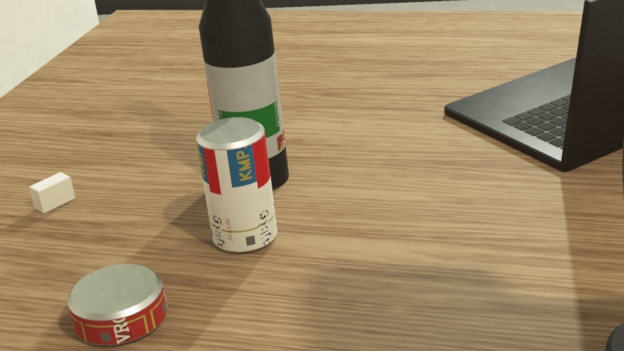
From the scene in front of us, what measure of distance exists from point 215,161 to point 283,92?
41.3 centimetres

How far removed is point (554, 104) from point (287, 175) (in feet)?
1.12

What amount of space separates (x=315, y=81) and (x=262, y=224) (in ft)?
1.40

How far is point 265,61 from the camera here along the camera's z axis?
39.51 inches

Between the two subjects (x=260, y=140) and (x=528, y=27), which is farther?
(x=528, y=27)

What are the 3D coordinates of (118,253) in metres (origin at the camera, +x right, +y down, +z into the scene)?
(-0.196, 0.079, 0.978)

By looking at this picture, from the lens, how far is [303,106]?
4.136 feet

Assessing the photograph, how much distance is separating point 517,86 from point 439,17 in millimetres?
324

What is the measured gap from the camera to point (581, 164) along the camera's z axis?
1.05 m

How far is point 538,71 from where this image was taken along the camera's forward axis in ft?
4.14

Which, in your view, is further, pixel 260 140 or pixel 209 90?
pixel 209 90

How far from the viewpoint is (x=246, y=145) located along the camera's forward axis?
0.90 metres

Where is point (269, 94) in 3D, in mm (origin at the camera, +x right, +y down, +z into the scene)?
(-45, -86, 1020)

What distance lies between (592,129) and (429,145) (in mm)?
190

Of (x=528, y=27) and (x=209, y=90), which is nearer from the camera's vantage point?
(x=209, y=90)

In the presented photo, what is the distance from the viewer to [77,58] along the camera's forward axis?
150.2 centimetres

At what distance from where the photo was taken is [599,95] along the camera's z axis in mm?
1006

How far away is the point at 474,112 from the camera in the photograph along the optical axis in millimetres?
1168

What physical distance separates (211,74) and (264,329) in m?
0.30

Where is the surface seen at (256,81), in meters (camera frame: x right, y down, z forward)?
(-0.058, -0.097, 1.004)

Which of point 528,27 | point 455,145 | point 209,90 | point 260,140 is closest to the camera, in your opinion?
point 260,140

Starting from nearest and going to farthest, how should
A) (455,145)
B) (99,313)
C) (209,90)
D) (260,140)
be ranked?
(99,313) < (260,140) < (209,90) < (455,145)

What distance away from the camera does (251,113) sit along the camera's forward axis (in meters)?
1.02
